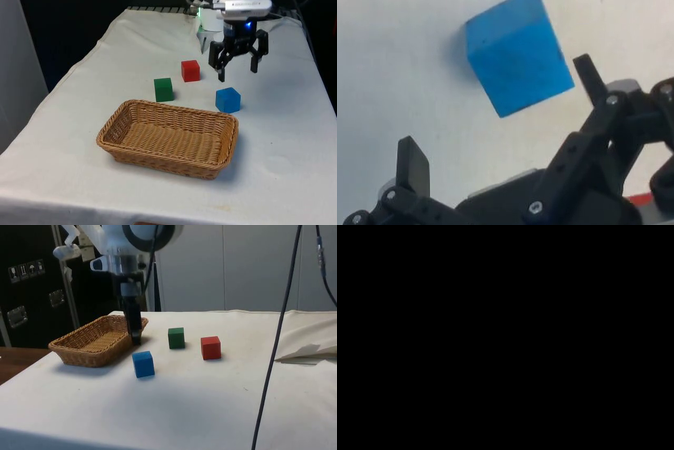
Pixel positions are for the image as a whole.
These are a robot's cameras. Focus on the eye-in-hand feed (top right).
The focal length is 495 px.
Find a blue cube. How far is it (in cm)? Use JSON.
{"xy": [520, 51], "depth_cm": 28.3}
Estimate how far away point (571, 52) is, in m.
0.34
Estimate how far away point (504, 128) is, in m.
0.38
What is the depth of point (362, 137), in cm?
39.1
